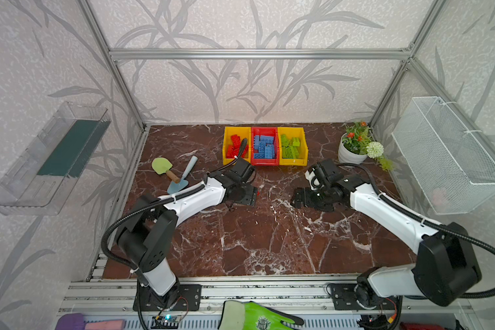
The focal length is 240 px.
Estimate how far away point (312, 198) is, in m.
0.761
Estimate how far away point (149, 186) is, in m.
1.012
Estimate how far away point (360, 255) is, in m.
0.837
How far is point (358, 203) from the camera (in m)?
0.577
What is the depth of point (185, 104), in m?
1.178
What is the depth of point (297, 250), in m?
0.846
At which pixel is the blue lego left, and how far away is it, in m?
(264, 144), 1.112 m
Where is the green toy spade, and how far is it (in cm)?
(160, 165), 107.4 cm
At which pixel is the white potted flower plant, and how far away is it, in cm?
(357, 144), 96.3 cm
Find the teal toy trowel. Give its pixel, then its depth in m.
(193, 160), 1.060 m
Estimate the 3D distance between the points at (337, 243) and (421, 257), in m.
0.447
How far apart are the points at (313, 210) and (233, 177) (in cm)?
40.5
